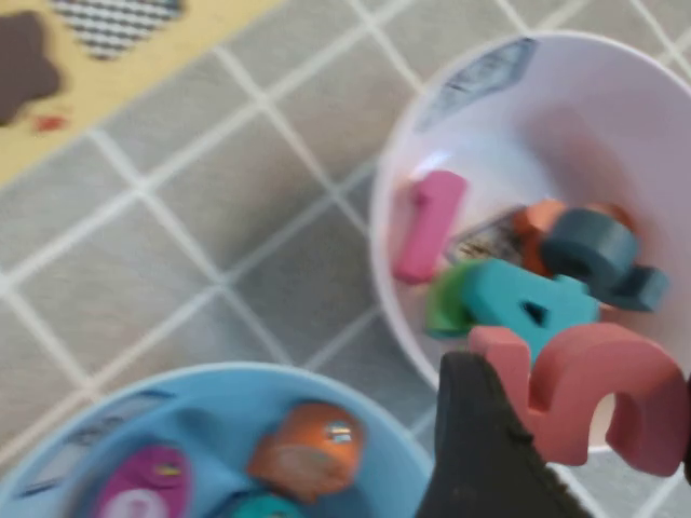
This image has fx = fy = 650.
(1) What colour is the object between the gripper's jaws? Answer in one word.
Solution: Pink
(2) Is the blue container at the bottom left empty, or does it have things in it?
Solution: It has things in it.
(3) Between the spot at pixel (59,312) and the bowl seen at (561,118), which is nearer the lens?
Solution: spot at pixel (59,312)
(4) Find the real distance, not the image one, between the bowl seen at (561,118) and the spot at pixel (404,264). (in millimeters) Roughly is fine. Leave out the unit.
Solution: 75
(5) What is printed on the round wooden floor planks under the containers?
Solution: The floor is grey square tiles, not planks.
